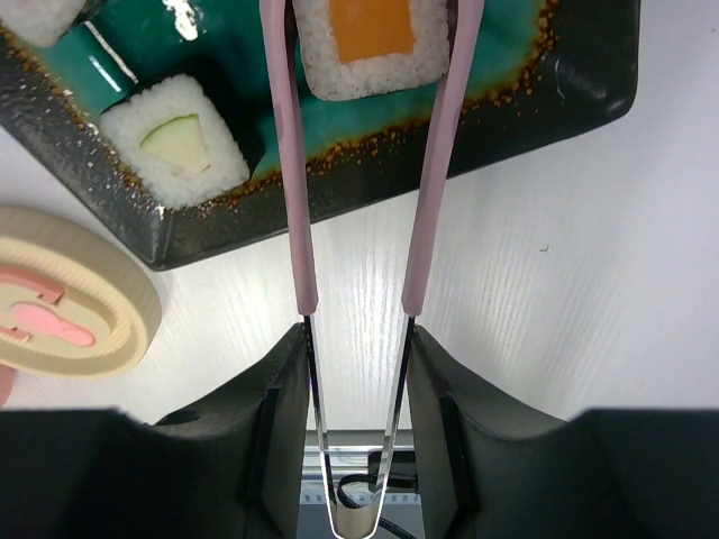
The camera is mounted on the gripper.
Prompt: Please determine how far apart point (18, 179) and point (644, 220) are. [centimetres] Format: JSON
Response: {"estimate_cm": 28.8}

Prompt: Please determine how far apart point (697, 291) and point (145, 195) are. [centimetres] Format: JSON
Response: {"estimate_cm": 28.6}

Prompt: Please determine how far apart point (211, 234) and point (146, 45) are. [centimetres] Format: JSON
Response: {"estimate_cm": 7.4}

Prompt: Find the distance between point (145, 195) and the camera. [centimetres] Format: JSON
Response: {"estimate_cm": 17.9}

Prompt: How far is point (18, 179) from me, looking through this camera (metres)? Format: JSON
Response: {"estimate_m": 0.193}

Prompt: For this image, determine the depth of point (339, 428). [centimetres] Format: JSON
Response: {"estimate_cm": 35.1}

